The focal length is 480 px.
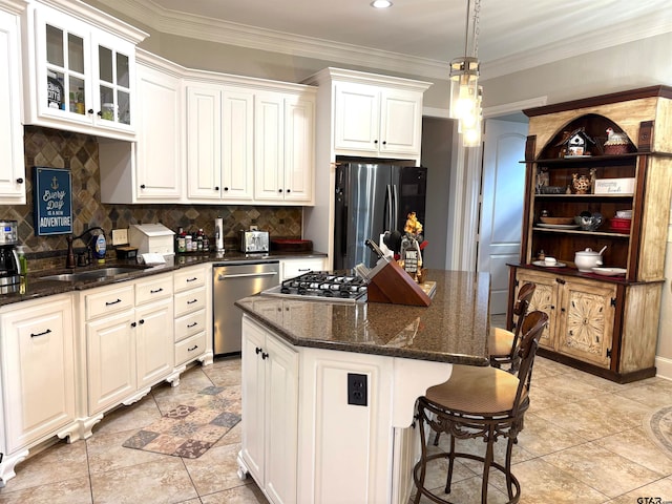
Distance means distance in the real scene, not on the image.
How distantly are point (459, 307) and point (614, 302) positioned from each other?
2215mm

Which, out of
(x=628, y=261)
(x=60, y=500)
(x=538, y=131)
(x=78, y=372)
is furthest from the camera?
(x=538, y=131)

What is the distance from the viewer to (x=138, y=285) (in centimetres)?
322

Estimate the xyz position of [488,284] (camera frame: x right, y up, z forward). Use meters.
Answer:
(0.98, -0.21, 3.10)

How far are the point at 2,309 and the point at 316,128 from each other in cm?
315

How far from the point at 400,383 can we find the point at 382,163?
370 cm

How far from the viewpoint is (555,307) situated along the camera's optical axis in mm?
4395

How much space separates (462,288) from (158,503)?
1980mm

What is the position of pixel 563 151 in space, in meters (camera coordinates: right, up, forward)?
(2.12, 0.93, 4.51)

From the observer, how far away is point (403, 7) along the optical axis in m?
3.93

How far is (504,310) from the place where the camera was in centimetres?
625

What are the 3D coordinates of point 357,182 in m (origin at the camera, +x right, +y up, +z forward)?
(0.20, 0.64, 4.44)

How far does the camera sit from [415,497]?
2.35m

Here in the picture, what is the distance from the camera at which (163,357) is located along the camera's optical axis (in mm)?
3531

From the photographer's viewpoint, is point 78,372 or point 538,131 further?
point 538,131

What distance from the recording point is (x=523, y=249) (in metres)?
4.81

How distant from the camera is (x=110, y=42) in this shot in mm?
3180

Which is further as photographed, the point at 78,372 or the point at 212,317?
the point at 212,317

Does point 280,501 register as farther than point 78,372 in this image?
No

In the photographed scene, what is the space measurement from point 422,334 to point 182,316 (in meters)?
2.43

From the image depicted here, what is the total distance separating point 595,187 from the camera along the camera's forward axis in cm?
429

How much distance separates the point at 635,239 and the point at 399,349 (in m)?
3.09

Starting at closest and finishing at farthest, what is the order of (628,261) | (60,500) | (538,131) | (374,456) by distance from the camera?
(374,456) → (60,500) → (628,261) → (538,131)
